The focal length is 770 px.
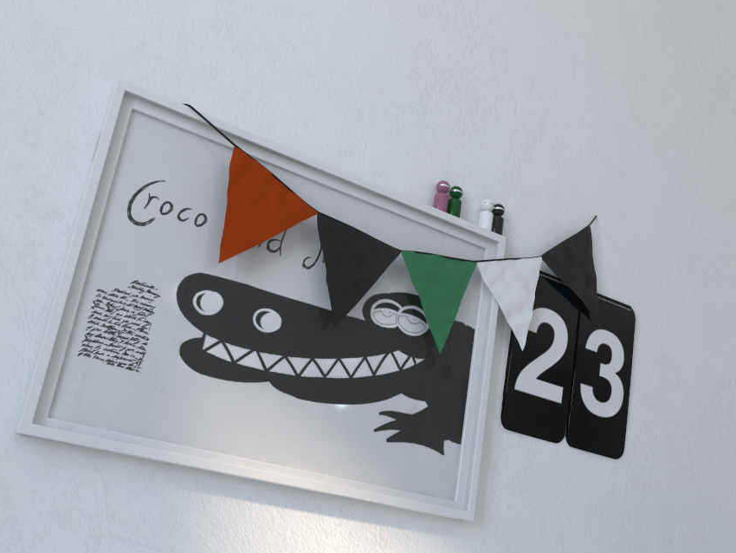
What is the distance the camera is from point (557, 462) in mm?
1377

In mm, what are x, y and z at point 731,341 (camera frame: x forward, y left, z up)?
(1707, -796, -142)

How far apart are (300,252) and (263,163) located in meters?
0.14

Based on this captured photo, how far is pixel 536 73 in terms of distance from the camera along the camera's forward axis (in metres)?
1.54

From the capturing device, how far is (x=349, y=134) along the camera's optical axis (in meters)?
1.28

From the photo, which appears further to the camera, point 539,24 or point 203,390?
point 539,24

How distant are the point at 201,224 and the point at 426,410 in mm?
458

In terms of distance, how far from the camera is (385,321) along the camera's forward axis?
122 cm

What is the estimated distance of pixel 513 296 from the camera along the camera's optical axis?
135cm

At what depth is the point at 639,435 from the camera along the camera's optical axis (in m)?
1.50

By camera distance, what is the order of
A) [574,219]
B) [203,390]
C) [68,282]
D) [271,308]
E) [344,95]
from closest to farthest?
1. [68,282]
2. [203,390]
3. [271,308]
4. [344,95]
5. [574,219]

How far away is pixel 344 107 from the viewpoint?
1282mm

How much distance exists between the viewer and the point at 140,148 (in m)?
1.06

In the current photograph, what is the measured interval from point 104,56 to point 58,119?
0.12 meters

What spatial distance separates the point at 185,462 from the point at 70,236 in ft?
1.10

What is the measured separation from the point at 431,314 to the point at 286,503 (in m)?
0.38

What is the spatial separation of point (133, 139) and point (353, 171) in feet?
1.20

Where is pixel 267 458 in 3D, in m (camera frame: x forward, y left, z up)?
(1.07, 0.14, -0.26)

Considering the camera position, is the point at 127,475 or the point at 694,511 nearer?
the point at 127,475

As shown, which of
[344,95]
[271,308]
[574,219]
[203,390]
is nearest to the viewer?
[203,390]

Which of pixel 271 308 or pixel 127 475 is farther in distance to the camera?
pixel 271 308

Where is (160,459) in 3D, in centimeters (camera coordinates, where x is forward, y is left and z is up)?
(98, 27, -24)

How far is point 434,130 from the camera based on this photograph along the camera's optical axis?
4.51 ft
